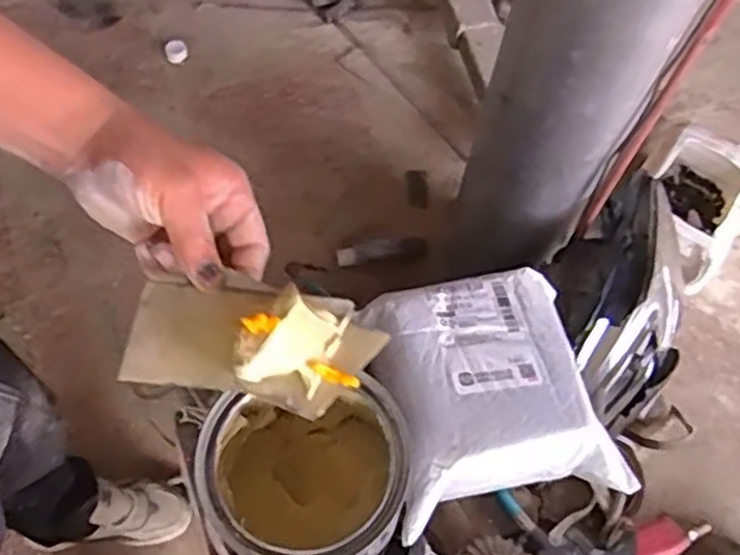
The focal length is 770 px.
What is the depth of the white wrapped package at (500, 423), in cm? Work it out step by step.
Edge pixels: (468, 279), (515, 488)
True size ~ 17.9 cm
Apparent size = sqrt((515 - 468)**2 + (488 - 279)**2) = 214 px
Depth = focal length * true size / apparent size = 770 * 17.9 / 214 = 64.4 cm
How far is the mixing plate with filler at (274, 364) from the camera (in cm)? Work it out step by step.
Edge pixels: (138, 304), (380, 352)
True size ~ 14.8 cm
Apparent size = sqrt((380 - 138)**2 + (352 - 304)**2) = 247 px
Depth = focal length * true size / apparent size = 770 * 14.8 / 247 = 46.1 cm
